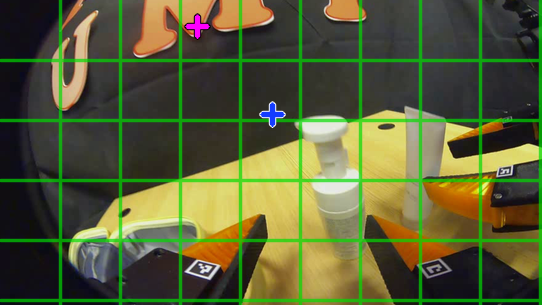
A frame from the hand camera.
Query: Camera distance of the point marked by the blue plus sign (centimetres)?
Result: 56.2
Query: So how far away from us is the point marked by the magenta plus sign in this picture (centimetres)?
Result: 38.4
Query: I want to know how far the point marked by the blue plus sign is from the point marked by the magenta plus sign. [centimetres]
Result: 36.1
